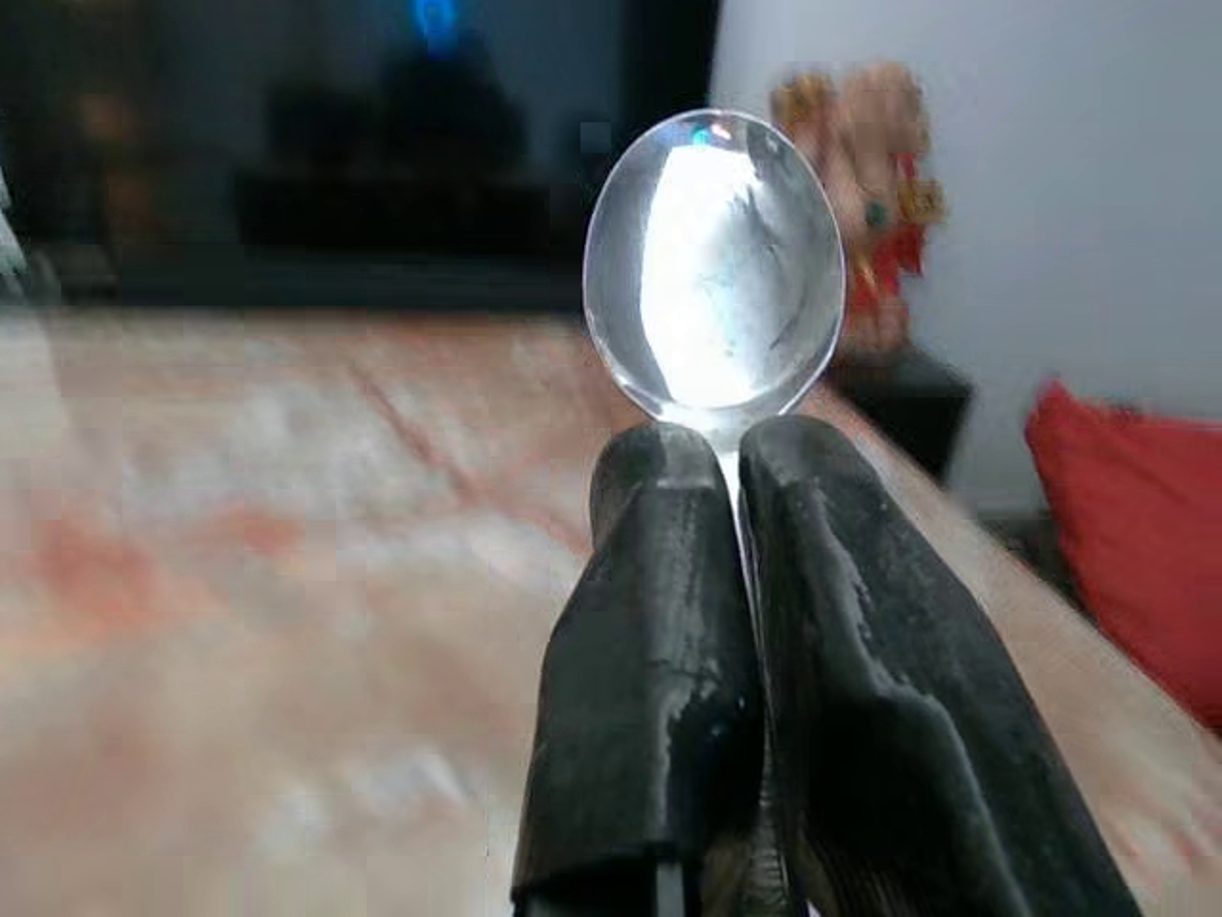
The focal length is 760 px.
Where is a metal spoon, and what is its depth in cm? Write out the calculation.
Position in the image: (713, 262)
Edge pixels: (639, 405), (790, 144)
Span in pixels = √((790 − 639)² + (405 − 144)²) = 302 px
Real span ≈ 4.9 cm
Distance from the camera = focal length × real span / span in pixels = 760 × 4.9 / 302 = 12.3 cm
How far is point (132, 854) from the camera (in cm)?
23.5
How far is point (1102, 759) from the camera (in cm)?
30.3
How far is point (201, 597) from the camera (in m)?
0.35
